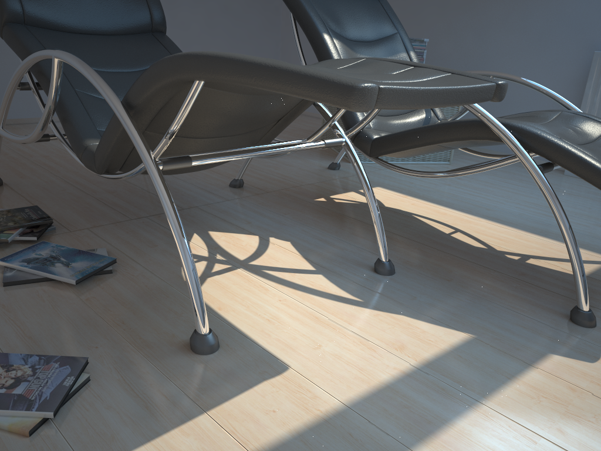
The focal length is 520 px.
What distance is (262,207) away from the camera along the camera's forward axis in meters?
2.42

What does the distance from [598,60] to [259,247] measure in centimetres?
264

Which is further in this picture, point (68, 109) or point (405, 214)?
point (405, 214)

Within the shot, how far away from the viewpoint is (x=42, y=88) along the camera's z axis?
6.79ft

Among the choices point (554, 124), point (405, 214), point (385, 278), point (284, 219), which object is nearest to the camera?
point (385, 278)

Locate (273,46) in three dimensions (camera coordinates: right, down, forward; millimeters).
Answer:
(-274, -1836, 5331)

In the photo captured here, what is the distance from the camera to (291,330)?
1433 millimetres

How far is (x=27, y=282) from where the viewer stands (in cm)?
158

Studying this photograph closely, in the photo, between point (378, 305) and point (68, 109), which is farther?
point (68, 109)

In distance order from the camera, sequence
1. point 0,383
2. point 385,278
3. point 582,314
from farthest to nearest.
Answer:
point 385,278, point 582,314, point 0,383

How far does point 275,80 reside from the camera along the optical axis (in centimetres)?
103

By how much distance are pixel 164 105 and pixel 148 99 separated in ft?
0.29

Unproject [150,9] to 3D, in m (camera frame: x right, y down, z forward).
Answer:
(-0.70, -1.01, 2.43)

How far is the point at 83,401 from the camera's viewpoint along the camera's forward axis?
111 cm

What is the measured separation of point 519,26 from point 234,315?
3.24 meters

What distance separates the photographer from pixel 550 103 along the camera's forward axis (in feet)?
11.9

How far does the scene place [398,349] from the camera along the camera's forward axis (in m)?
1.38

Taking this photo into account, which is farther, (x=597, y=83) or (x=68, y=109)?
(x=597, y=83)

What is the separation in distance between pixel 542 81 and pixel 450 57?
75cm

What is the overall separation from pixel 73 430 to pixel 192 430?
0.23 m

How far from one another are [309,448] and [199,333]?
0.43 m

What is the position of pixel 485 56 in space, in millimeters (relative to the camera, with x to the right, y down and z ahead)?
(1377, -1263, 3883)

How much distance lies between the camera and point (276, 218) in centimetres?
230
